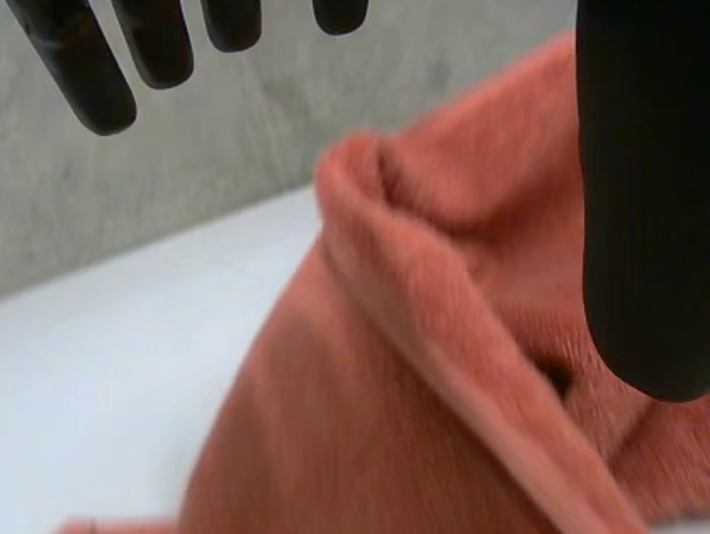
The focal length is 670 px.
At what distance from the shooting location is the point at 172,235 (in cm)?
72.1

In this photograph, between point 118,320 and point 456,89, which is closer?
point 118,320

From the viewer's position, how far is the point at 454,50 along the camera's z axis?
0.761m

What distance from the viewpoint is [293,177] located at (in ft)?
2.449

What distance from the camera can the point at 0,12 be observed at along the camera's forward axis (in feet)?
2.011

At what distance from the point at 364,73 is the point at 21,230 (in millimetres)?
398

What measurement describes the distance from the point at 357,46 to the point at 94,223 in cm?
34.0

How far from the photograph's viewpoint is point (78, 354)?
511 mm

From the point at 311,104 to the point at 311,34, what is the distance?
73 millimetres

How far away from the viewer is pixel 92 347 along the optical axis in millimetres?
518

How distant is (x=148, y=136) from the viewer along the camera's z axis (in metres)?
0.686

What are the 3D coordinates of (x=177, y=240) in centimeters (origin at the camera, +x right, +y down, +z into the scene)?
(-18.8, -2.8, 70.5)

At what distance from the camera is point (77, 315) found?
58.7 cm

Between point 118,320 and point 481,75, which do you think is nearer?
point 118,320

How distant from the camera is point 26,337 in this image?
1.881 feet

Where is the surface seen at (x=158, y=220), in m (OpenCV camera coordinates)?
(-0.211, -0.051, 0.714)

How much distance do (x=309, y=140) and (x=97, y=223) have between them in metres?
0.244

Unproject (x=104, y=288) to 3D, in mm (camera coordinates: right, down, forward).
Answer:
(-238, 20, 631)

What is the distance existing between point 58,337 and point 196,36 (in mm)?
326

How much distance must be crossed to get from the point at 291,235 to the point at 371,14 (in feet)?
0.902
